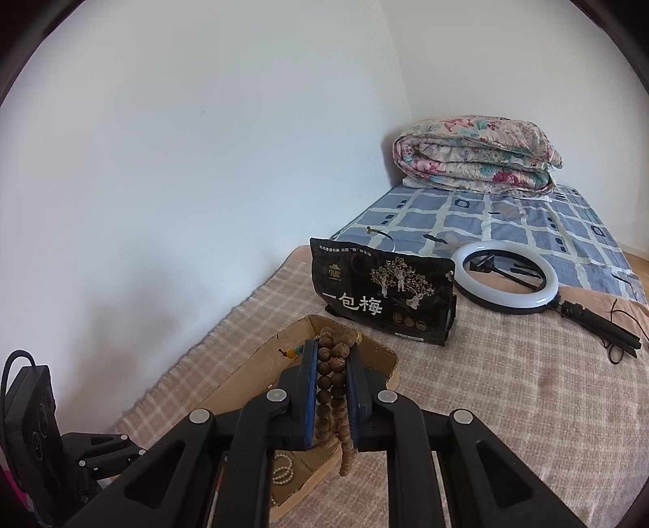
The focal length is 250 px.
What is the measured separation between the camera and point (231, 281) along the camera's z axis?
1.697 feet

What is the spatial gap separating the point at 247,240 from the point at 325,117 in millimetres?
455

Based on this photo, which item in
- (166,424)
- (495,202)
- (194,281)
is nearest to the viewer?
(166,424)

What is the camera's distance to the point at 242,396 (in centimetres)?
31.3

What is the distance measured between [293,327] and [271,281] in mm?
239

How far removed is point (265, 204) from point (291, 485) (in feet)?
1.780

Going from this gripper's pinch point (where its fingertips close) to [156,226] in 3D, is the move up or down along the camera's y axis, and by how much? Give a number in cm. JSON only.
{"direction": "up", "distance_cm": 13.6}

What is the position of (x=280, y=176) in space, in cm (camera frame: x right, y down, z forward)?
(-11.3, -25.8, 56.5)

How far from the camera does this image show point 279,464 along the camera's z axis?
0.782ft

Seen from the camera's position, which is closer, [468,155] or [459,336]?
[459,336]

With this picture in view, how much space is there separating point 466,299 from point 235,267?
470 millimetres

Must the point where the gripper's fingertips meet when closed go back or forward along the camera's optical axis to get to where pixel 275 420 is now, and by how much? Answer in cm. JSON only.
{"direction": "back", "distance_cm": 6.1}

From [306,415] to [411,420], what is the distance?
32 millimetres

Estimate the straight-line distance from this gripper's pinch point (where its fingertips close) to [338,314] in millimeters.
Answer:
322

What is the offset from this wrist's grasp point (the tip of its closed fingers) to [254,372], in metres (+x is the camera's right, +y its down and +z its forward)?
(-0.103, 0.091, 0.197)

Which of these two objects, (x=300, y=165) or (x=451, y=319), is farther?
(x=300, y=165)

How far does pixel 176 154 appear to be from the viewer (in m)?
0.352

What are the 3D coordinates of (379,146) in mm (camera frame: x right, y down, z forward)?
(225, -574, 926)

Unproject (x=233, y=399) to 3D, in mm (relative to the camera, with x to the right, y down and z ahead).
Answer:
(-129, 163, 303)

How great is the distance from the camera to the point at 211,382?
1.208 feet

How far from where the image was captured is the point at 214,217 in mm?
454

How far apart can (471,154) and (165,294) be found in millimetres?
1084

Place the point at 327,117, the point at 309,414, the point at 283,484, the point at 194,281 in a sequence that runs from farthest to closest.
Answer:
the point at 327,117 → the point at 194,281 → the point at 283,484 → the point at 309,414

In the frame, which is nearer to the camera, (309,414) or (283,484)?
(309,414)

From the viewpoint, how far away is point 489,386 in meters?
0.259

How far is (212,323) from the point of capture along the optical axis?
49.4 centimetres

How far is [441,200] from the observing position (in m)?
0.836
